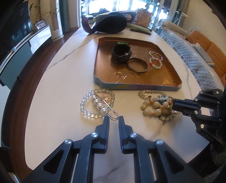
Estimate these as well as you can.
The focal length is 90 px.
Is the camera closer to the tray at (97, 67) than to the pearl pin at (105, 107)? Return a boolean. false
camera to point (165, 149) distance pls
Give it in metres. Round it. Maybe 0.05 metres.
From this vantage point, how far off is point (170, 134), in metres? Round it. About 0.14 metres from the camera.
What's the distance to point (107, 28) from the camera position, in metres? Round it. About 0.31 metres.
